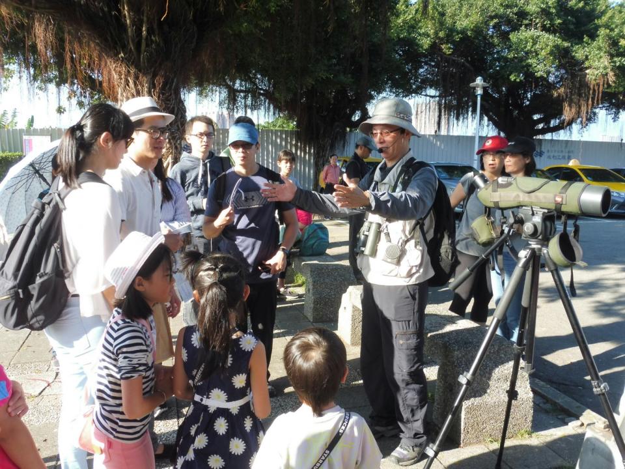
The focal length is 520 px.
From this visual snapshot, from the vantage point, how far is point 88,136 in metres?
2.29

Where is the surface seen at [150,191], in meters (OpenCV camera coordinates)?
(-0.93, -0.25, 2.98)

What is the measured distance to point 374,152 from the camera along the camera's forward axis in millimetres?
19625

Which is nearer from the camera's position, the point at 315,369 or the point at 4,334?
the point at 315,369

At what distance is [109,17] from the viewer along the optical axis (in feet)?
18.8

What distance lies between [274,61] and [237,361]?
11.6m

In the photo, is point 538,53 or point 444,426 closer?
point 444,426

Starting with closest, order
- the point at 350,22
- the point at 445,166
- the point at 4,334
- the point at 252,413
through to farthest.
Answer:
the point at 252,413
the point at 4,334
the point at 350,22
the point at 445,166

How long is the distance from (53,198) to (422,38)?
1910 centimetres

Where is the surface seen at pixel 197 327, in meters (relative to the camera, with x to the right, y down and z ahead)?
(-0.46, 0.37, 2.08)

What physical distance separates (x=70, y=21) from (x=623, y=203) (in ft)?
50.8

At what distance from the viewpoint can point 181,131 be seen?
6.57 meters

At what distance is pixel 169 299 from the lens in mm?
2250

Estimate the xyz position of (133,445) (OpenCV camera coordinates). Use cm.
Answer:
(-73, 85, 210)

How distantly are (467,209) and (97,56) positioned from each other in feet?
15.0

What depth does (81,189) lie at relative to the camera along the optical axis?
7.14 ft

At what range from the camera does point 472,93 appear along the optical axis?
20.4m

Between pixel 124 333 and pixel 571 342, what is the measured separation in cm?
471

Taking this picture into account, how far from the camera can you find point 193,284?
2.29 metres

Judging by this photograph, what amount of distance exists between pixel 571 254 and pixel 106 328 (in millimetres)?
2091

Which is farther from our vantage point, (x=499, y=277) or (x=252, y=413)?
(x=499, y=277)

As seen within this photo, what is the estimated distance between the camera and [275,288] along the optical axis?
3.59m

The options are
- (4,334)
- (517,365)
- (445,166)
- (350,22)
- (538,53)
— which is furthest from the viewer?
(538,53)
